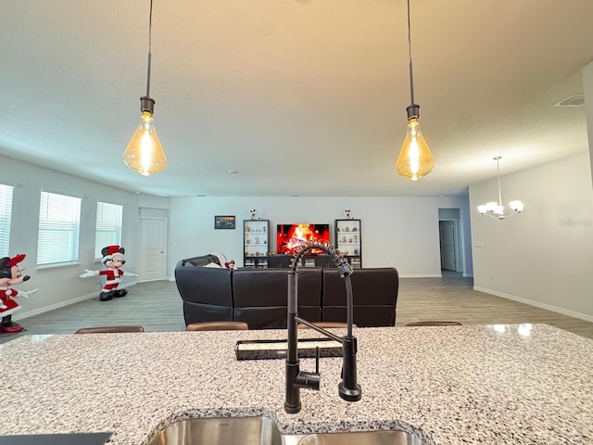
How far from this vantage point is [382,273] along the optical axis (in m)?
3.06

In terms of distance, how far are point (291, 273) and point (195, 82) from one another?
6.51 feet

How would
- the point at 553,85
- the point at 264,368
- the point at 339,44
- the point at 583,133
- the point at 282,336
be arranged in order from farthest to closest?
the point at 583,133 → the point at 553,85 → the point at 339,44 → the point at 282,336 → the point at 264,368

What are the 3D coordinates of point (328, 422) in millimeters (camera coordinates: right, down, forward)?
(82, 515, 651)

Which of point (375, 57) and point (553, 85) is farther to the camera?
point (553, 85)

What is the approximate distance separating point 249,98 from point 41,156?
145 inches

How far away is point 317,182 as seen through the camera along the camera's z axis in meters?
5.61

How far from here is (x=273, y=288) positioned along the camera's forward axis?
3.10m

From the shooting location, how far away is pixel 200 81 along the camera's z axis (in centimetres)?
202

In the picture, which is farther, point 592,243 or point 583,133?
point 592,243

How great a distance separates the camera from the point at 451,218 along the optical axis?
869cm

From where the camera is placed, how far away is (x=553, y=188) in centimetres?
424

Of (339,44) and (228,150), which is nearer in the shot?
(339,44)

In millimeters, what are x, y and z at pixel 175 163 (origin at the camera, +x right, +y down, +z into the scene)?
(-1988, -967, 4152)

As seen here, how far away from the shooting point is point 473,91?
2156mm

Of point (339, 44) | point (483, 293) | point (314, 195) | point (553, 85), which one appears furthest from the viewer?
point (314, 195)

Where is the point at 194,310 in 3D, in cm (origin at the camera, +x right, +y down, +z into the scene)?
(-135, 115, 333)

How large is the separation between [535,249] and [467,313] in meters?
1.82

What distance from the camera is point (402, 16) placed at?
1.43 meters

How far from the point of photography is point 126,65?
1.83 m

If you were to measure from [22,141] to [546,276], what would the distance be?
26.7ft

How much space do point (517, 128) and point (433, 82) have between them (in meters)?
1.68

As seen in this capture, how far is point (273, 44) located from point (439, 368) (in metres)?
1.95
